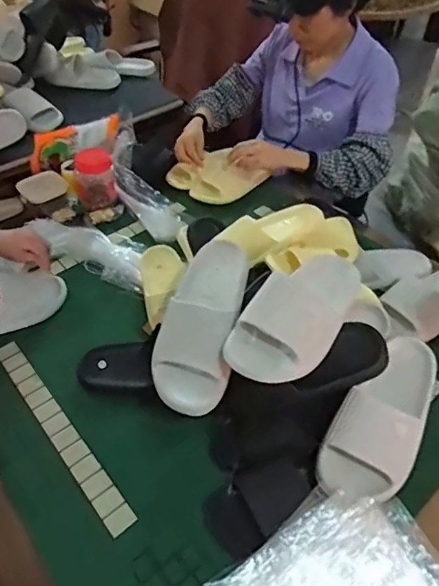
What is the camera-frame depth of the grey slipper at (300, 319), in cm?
70.3
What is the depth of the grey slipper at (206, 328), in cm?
74.0
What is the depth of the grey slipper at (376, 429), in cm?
68.9
